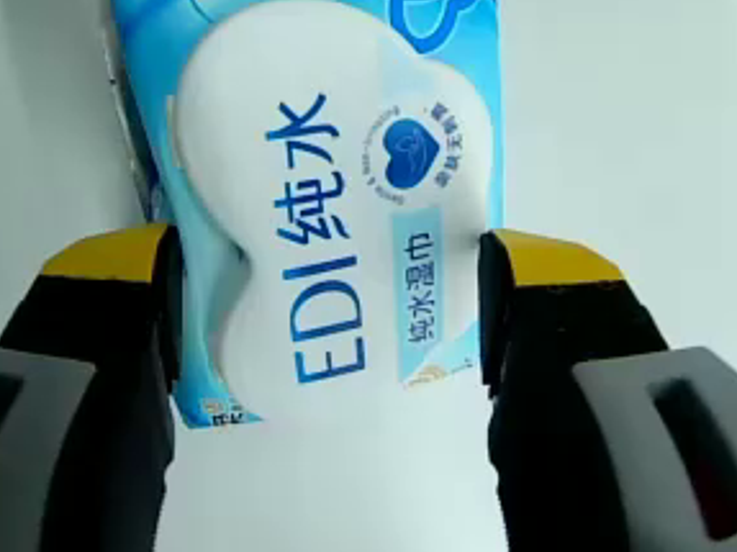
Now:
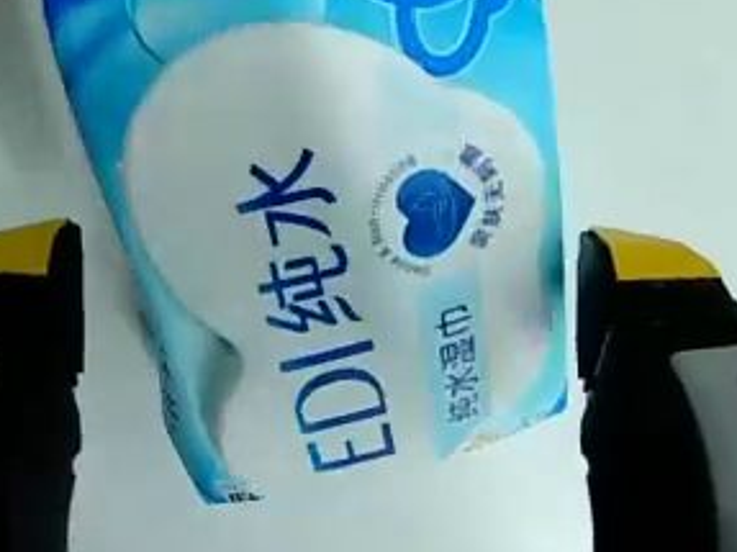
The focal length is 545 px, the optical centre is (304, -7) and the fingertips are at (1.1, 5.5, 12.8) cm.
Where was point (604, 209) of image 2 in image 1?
[535, 202]
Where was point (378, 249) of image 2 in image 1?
[367, 178]
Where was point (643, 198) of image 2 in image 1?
[569, 200]
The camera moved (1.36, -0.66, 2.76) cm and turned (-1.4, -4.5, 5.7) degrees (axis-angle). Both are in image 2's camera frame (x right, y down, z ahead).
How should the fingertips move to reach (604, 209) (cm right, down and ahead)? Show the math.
Match in image 1: (535, 202)
Lens distortion: too large to triangulate
Estimated depth ≈ 15.5 cm
Right of the camera ≈ 10.3 cm
Down from the camera ≈ 7.4 cm
From the fingertips = (right, down, depth) − fingertips = (10.3, 7.4, 15.5) − (1.1, 5.5, 12.8) = (9.2, 1.9, 2.7) cm
Between the fingers? no
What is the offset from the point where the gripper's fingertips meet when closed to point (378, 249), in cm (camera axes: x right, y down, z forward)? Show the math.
Match in image 1: (367, 178)
Lens distortion: too large to triangulate
Estimated depth ≈ 8.2 cm
Right of the camera ≈ 1.2 cm
Down from the camera ≈ 4.2 cm
From the fingertips = (right, down, depth) − fingertips = (1.2, 4.2, 8.2) − (1.1, 5.5, 12.8) = (0.1, -1.3, -4.6) cm
Between the fingers? maybe
